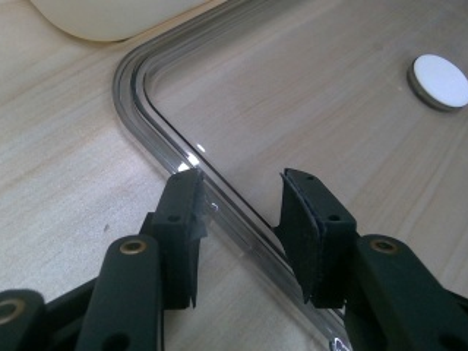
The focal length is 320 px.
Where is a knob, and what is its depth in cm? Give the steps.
Location: (442, 81)
Opposite edges: (414, 58), (463, 107)
Size in pixels = √((463 − 414)² + (107 − 58)²) = 69 px
Actual size ≈ 3.6 cm
Depth = focal length × actual size / size in pixels = 320 × 3.6 / 69 = 16.7 cm
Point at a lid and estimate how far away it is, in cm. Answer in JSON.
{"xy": [310, 94], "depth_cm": 15.2}
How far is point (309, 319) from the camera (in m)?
0.109
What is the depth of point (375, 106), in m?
0.160
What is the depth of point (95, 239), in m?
0.103
